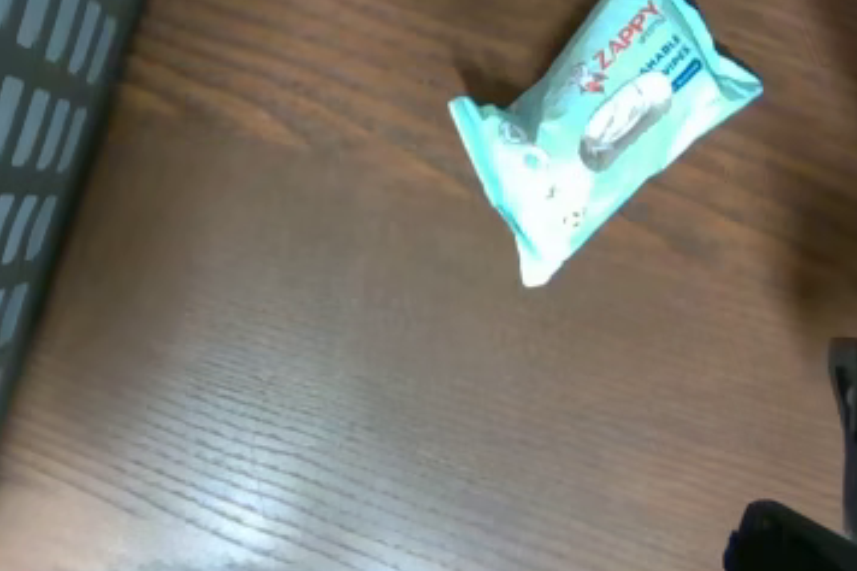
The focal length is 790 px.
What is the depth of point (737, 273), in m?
0.334
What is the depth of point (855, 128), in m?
0.329
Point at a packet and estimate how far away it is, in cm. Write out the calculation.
Pixel: (641, 87)
Edges: (490, 199), (708, 32)
Size in the image = sqrt((708 - 490)^2 + (199 - 32)^2) = 275 px
True size: about 10.4 cm
Depth = focal length * true size / size in the image = 790 * 10.4 / 275 = 29.9 cm
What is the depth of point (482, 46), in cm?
33.9
